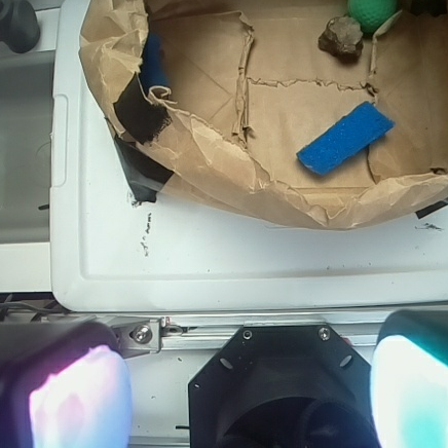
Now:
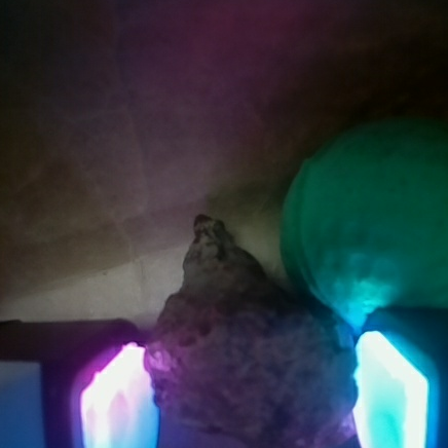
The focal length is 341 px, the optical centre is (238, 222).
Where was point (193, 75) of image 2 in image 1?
out of view
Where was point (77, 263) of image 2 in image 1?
[296, 2]
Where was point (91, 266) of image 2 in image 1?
[299, 4]
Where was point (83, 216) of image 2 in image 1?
out of view
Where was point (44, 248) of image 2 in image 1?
out of view
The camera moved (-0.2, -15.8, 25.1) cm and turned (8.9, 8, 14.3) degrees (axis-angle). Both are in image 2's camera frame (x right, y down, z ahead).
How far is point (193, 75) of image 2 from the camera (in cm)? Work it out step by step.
Same point in image 1: out of view, so can't triangulate
Depth: about 5.2 cm
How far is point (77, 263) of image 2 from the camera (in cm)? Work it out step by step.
Same point in image 1: (296, 2)
Lens distortion: too large to triangulate
Depth: about 6.8 cm
